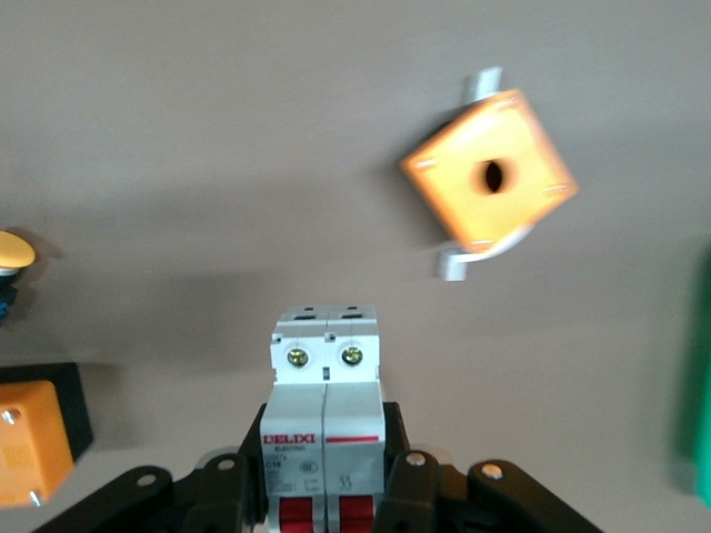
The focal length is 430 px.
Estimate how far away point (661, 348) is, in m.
0.38
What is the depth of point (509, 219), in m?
0.28
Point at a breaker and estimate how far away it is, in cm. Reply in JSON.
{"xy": [322, 430], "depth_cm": 12.5}
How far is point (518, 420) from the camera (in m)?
0.39
